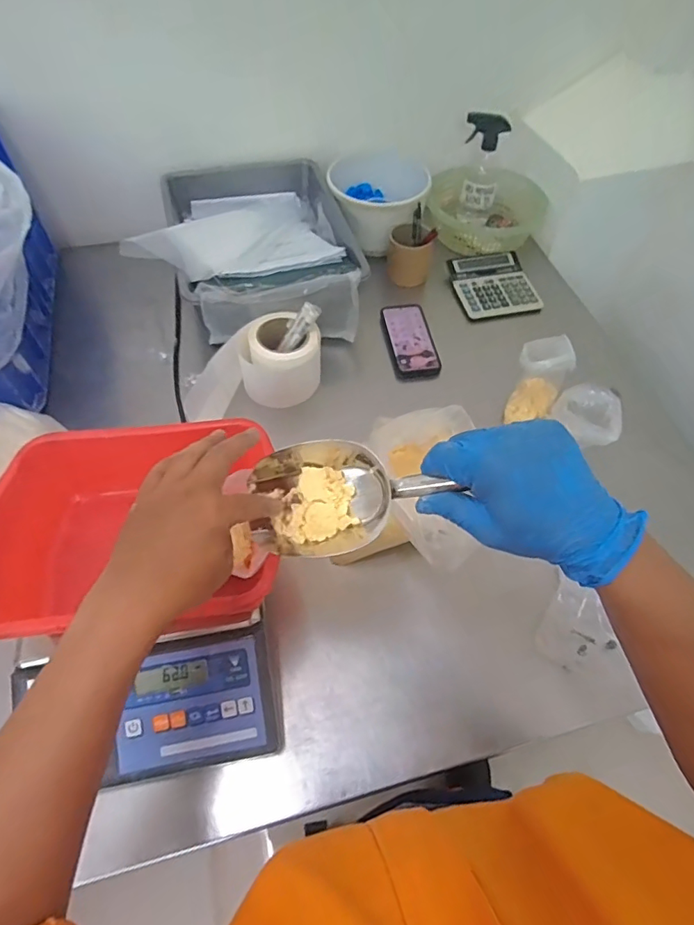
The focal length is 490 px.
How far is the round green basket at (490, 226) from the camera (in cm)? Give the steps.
Edges: (426, 204), (549, 204)
Physical span ≈ 25.4 cm
Span in the image = 549 - 426 = 123 px
Distance = focal length · physical span / span in the image = 490 · 25.4 / 123 = 101.2 cm
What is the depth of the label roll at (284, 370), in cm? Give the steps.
Edges: (280, 312), (280, 409)
Physical span ≈ 15.4 cm
Span in the image = 409 - 312 = 97 px
Distance = focal length · physical span / span in the image = 490 · 15.4 / 97 = 77.8 cm
